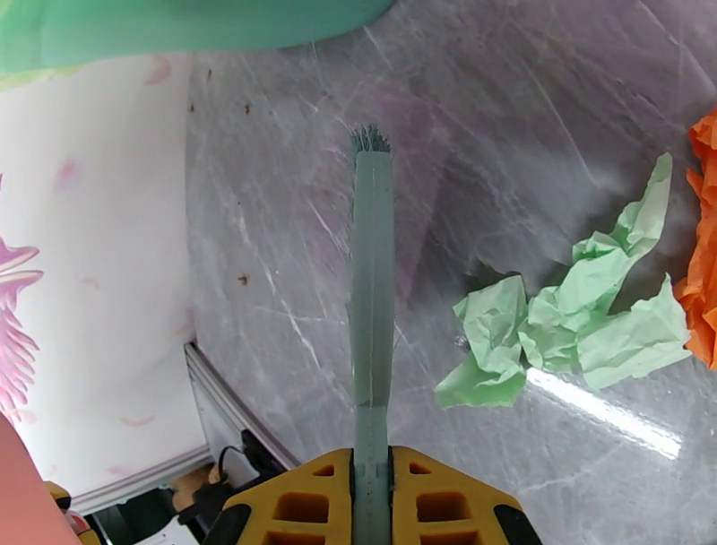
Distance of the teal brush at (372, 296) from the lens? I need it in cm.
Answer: Around 8.2 cm.
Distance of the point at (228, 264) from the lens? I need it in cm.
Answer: Around 39.0 cm.
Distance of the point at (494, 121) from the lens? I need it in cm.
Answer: Around 16.0 cm.
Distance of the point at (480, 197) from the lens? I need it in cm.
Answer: Around 17.6 cm.
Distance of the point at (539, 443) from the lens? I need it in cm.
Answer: Around 17.9 cm.
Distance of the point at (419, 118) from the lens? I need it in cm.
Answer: Around 18.8 cm.
